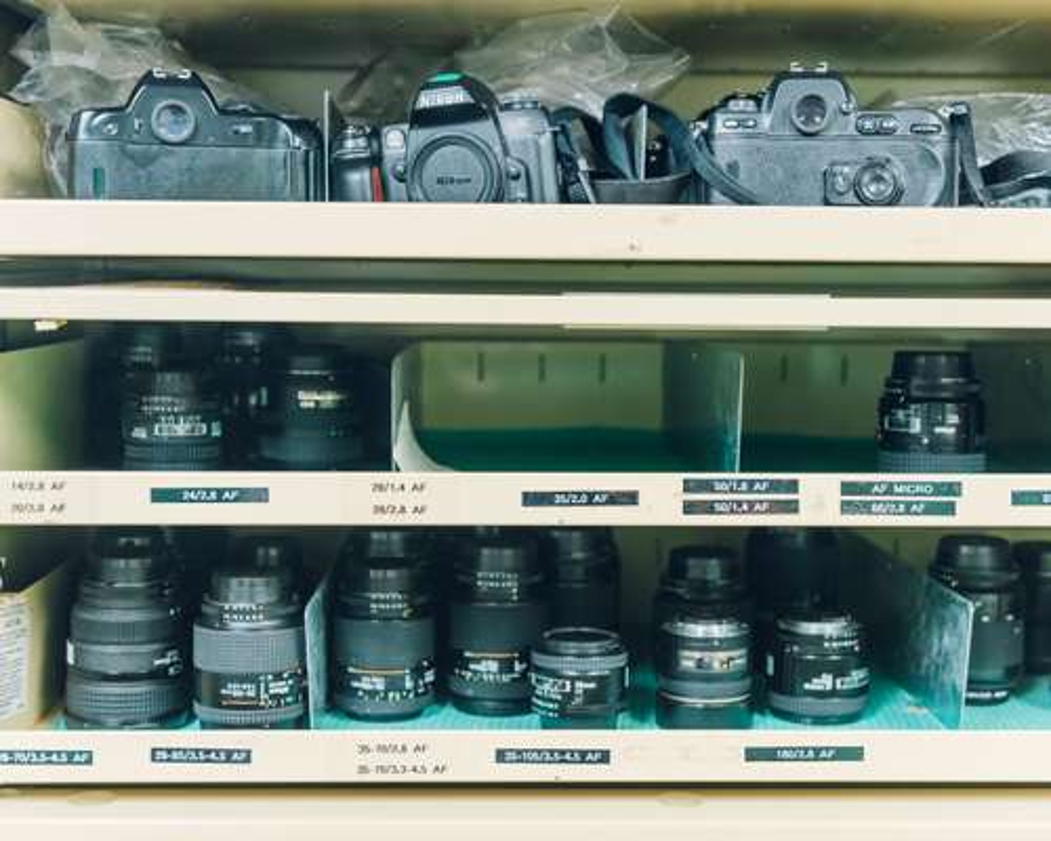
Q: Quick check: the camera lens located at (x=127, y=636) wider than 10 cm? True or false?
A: false
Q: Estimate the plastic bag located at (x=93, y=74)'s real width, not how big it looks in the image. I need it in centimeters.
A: 15.5 cm
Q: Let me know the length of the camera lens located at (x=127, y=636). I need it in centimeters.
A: 11.9 cm
